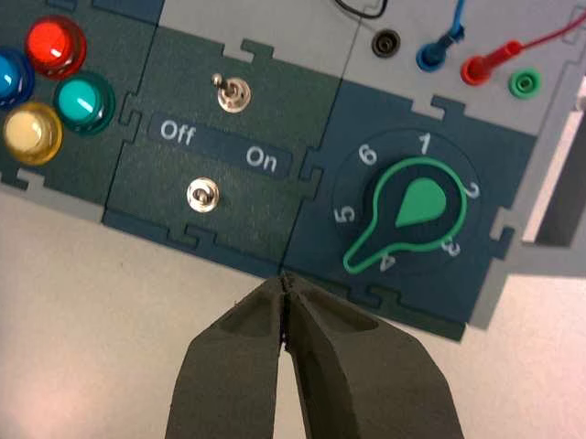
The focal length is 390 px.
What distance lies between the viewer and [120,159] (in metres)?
0.20

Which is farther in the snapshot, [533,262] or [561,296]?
[561,296]

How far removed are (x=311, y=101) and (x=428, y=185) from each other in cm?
7.0

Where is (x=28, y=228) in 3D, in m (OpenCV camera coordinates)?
(-0.210, 0.007, 0.291)

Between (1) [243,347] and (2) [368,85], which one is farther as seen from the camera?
(2) [368,85]

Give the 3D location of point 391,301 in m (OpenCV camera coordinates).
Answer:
(0.050, 0.042, 0.205)

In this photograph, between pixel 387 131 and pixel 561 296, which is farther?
pixel 561 296

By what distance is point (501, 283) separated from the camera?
0.20m

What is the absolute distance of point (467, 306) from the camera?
0.21m

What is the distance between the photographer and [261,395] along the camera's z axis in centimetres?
7.0

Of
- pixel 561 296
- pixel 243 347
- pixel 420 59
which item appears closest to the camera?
pixel 243 347

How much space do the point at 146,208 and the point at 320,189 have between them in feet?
0.30

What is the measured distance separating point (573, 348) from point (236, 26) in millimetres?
318

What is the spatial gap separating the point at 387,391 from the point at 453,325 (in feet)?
0.49

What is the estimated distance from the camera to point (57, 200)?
202mm

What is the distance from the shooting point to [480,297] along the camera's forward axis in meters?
0.20

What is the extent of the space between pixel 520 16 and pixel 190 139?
0.17 m

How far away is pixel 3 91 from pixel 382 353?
22.3 centimetres

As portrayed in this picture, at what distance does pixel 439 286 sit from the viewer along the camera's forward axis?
20.5 centimetres

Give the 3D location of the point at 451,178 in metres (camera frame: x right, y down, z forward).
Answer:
(0.071, -0.018, 0.181)

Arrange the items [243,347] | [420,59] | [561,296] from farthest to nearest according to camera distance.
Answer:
[561,296], [420,59], [243,347]

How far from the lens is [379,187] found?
17.9 centimetres

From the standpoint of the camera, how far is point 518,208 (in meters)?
0.20
